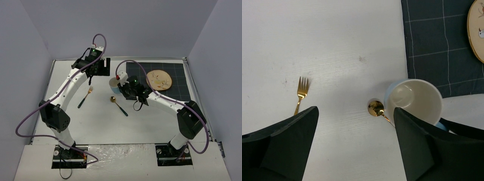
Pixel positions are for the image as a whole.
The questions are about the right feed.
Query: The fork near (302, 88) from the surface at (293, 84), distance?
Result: 0.024 m
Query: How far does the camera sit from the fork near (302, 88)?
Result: 0.356 m
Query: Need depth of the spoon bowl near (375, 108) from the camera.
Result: 0.368 m
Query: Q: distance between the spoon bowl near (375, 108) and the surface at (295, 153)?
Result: 0.280 m
